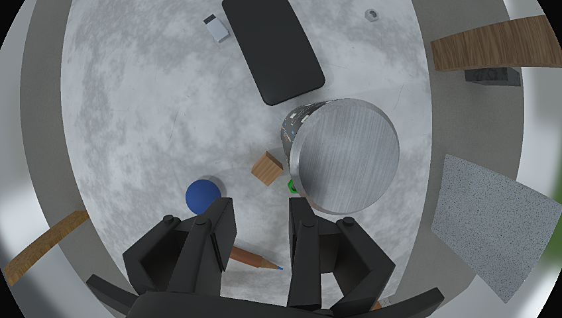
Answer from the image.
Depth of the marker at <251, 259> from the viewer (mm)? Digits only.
233
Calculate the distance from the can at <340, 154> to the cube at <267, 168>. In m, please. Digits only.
0.11
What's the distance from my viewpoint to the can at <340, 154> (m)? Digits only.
0.09
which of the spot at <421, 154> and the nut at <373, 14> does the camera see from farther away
spot at <421, 154>
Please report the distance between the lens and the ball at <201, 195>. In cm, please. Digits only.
18
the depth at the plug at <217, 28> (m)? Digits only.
0.17
